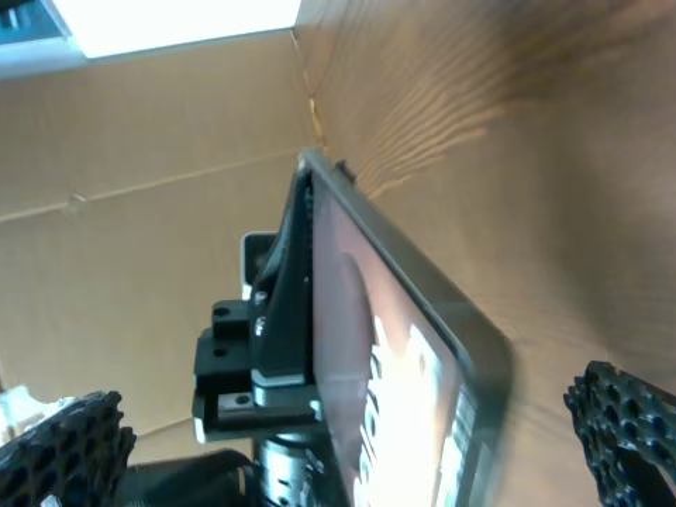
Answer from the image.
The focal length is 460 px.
Input: How far from the camera would you say the point at column 75, row 106 is, in cm?
Output: 66.2
Input: What's the z-distance of the point at column 75, row 104 from the camera, in cm?
Output: 66.3
Input: How far back from the lens is the point at column 480, row 102, in cm?
Output: 36.8
Input: Hey, which is nearer the camera, the point at column 188, row 376 or the point at column 541, row 320?
Output: point at column 541, row 320
Input: What depth would a depth sensor at the camera report for the point at column 159, row 304, in cm?
Output: 66.3
Input: Find the distance between the point at column 211, row 131 and the camera. (in cm)
Output: 71.7
Input: Work out how far the point at column 75, row 104 is from the point at column 541, row 320. (in cm)
Output: 68.2
